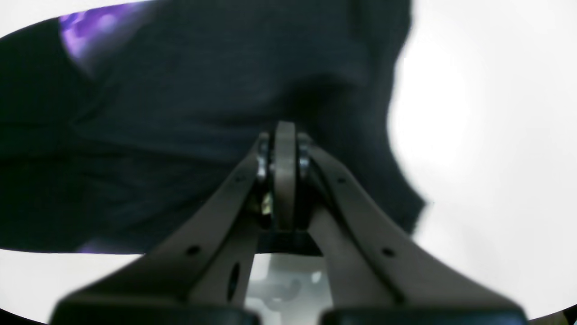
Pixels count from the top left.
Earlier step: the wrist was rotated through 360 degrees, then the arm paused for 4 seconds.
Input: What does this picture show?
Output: It shows a black gripper over a dark, creased cloth lying on a white surface.
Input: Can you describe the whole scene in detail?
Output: A dark, rumpled cloth with some purple patches is spread over a white surface, covering much of the left and middle of the view. A black gripper reaches in from the bottom edge, with its tip over the cloth. The right side of the surface is mostly bare.
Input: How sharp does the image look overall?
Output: The image looks soft and somewhat blurry.
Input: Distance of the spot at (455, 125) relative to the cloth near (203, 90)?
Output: 194 millimetres
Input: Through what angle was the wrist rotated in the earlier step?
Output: 360 degrees
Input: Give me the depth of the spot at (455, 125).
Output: 190 millimetres
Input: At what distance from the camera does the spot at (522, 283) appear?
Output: 193 millimetres
